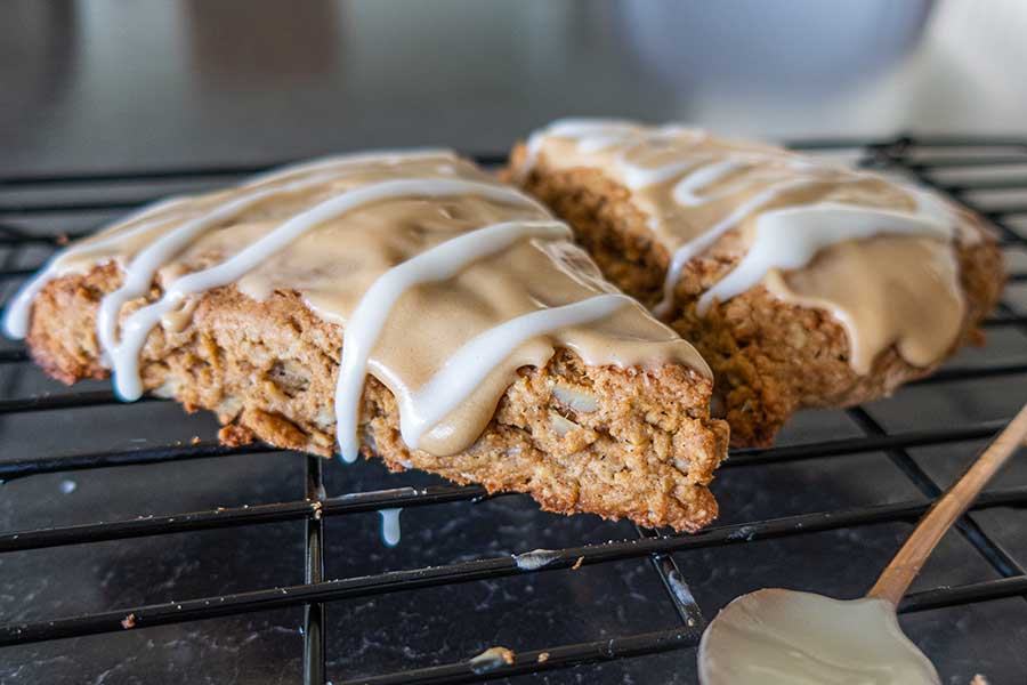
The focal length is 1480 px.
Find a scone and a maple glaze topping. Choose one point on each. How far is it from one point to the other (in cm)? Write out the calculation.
Scone: pixel (393, 332), depth ≈ 20.5 cm
Maple glaze topping: pixel (381, 281), depth ≈ 20.9 cm
Difference in the image plane ≈ 0.8 cm
Depth difference = 20.9 - 20.5 = 0.4 cm
Distance = √(difference in the image plane² + depth difference²) = √(0.8² + 0.4²) = 0.9 cm
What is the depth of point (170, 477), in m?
0.230
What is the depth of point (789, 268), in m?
0.231
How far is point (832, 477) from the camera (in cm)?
23.7
